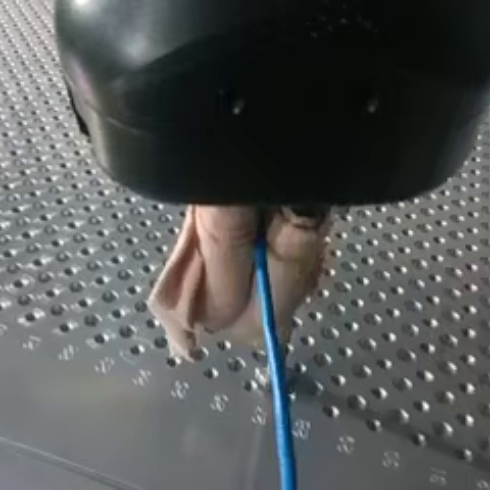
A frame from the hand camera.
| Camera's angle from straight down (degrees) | 52° |
